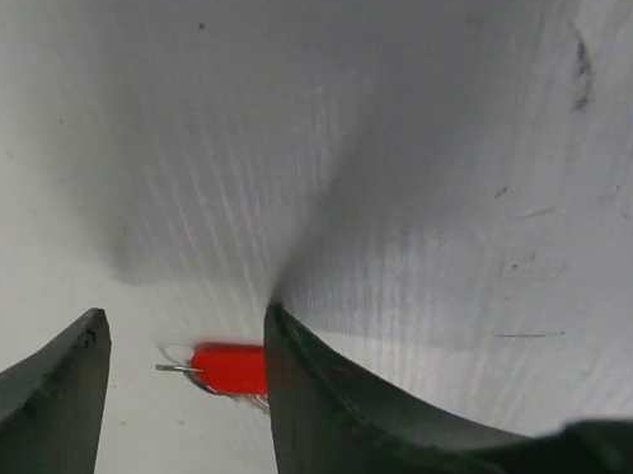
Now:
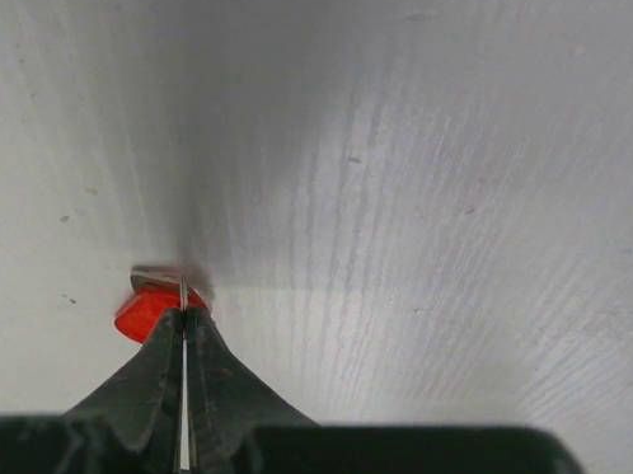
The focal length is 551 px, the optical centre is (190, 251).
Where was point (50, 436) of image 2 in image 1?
on the gripper
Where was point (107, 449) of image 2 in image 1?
on the gripper
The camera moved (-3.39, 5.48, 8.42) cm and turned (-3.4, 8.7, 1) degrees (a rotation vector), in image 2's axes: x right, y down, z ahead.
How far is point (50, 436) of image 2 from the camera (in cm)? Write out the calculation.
In image 1: it moves with the camera, so can't triangulate
Estimated depth ≈ 3.2 cm
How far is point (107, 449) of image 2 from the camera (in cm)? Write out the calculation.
In image 1: it moves with the camera, so can't triangulate
Estimated depth ≈ 3.7 cm
